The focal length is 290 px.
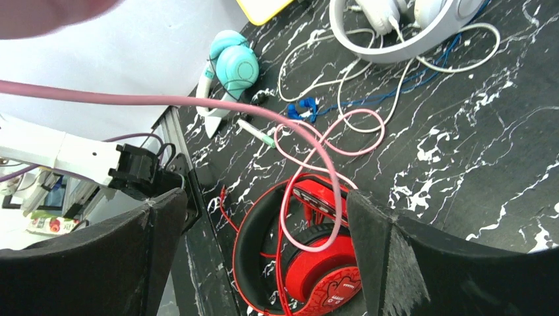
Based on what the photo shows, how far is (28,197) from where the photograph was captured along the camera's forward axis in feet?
3.974

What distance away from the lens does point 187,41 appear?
71.1 centimetres

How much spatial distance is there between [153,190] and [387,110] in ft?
1.390

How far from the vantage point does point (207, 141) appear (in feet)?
2.020

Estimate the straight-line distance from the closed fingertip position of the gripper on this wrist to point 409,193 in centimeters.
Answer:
22.2

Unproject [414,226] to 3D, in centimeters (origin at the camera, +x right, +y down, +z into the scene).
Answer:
(4.4, 2.1, 9.2)

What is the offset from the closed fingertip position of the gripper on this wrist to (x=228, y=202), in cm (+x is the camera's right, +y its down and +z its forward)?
(-8.2, 5.5, 34.8)

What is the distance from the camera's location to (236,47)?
548 mm

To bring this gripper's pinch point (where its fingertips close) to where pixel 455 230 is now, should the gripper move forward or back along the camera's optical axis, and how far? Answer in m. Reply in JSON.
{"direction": "forward", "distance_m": 0.123}

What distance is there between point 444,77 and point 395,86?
5.8cm

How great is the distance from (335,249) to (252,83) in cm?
39.4

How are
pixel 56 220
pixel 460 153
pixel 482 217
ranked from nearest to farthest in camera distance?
pixel 482 217 → pixel 460 153 → pixel 56 220

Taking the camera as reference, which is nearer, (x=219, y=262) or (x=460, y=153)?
(x=460, y=153)

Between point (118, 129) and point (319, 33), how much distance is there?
60.2cm

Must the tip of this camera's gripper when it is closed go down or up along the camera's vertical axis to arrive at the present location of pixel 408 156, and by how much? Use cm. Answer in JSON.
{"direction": "up", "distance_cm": 2.3}

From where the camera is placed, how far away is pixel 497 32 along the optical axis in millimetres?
311

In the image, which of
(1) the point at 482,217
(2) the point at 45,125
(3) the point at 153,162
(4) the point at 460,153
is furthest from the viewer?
(2) the point at 45,125

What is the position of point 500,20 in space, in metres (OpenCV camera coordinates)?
(0.250, -0.160, 0.320)

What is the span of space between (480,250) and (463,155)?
0.872ft

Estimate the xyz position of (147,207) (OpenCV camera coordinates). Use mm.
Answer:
(-51, 18, 109)

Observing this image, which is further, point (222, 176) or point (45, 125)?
point (45, 125)

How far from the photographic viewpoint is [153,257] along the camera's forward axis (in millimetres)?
110

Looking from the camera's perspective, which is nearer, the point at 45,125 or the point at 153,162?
the point at 153,162

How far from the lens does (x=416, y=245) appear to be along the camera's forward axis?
76mm

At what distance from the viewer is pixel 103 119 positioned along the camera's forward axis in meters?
0.754

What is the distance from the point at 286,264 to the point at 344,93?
0.265 metres

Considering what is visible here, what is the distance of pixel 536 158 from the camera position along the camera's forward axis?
25.4 cm
